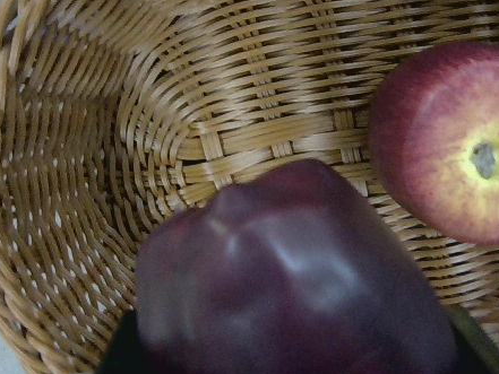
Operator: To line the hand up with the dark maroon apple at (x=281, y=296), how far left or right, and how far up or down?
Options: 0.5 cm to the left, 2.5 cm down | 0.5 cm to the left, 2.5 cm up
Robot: 0.5 cm to the left, 2.5 cm up
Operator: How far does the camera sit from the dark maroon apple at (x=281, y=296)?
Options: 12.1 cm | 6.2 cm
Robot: 12.1 cm
